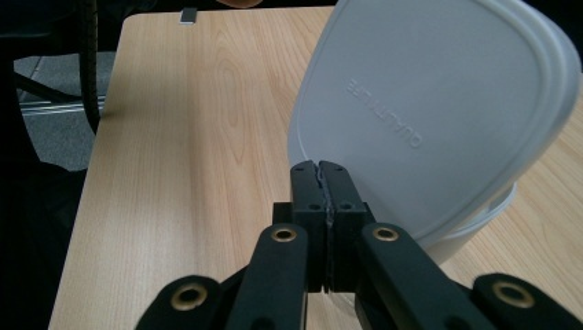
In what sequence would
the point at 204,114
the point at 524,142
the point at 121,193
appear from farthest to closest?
the point at 204,114 → the point at 121,193 → the point at 524,142

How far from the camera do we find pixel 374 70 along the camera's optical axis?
0.097 m

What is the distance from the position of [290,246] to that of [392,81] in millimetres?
59

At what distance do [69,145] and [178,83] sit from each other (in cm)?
108.6

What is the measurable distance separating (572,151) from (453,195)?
335mm

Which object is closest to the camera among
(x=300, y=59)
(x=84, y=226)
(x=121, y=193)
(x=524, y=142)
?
(x=524, y=142)

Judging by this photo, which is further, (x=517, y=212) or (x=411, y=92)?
(x=517, y=212)

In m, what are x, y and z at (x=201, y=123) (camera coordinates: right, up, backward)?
(-0.089, 0.041, -0.297)

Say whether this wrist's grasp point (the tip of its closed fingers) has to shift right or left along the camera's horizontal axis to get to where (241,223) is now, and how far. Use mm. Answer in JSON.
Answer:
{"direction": "left", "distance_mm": 47}

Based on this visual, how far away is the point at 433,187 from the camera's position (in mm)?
84

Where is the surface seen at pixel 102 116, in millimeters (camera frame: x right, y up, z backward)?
(-186, 48, -293)

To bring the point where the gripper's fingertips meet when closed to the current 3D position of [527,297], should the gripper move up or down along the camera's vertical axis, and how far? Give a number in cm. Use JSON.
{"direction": "down", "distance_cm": 1.7}

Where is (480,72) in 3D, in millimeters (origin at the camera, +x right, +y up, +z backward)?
(47, 23, -73)

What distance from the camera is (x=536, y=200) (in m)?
0.261

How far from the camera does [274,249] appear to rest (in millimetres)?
66

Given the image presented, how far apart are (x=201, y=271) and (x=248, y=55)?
11.06 inches

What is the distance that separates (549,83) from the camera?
63mm

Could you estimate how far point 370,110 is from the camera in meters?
0.100

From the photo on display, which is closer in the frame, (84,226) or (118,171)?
(84,226)

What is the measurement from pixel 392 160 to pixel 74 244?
8.83 inches

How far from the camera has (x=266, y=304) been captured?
5.1 cm

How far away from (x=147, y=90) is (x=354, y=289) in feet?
1.053

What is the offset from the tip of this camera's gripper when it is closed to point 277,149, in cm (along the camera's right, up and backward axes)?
(-2.2, 2.1, -16.9)

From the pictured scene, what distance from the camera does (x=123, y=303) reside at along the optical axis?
0.186 meters

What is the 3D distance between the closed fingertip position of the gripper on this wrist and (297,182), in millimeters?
19

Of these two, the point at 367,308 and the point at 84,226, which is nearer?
the point at 367,308

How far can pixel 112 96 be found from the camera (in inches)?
12.35
